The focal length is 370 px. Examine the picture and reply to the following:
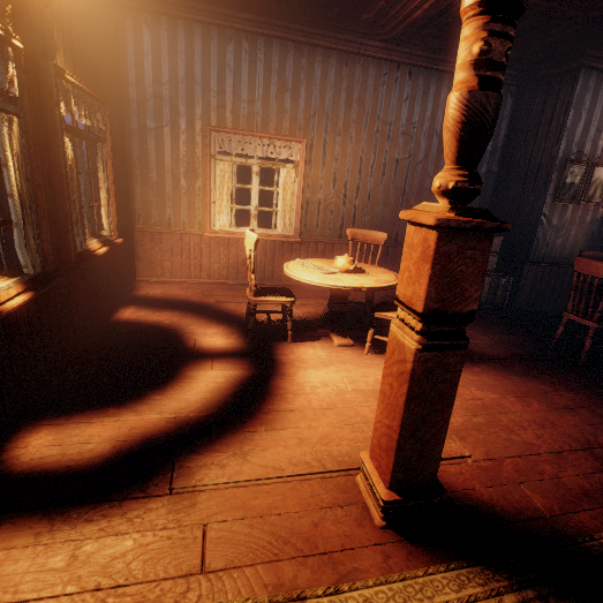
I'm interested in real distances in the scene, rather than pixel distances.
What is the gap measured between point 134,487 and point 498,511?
2.13 meters

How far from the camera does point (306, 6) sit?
4.93 metres

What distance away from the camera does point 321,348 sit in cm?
415

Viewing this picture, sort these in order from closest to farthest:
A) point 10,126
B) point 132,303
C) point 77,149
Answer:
point 10,126 → point 77,149 → point 132,303

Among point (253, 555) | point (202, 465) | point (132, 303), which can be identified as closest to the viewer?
point (253, 555)

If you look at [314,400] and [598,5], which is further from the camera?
[598,5]

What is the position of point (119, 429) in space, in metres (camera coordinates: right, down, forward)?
(-1.26, 0.89, 2.60)

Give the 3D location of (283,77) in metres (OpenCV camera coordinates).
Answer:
(-0.27, -3.42, 5.77)

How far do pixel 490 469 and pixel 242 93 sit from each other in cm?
583

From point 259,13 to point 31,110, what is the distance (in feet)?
13.0

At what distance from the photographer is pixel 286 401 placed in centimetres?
307

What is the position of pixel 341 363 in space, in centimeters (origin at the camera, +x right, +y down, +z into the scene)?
(43, 66, 383)

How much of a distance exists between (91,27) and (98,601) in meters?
5.15

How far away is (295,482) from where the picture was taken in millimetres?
2231

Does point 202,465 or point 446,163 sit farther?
point 202,465

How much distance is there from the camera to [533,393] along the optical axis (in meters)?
3.51

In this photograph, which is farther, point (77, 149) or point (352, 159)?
point (352, 159)

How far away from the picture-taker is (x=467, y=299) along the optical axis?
166 centimetres

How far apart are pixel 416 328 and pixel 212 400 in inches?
76.3

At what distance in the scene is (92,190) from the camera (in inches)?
170

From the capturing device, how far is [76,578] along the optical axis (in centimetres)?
163

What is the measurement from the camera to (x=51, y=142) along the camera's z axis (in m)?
3.18

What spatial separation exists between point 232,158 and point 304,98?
1488mm
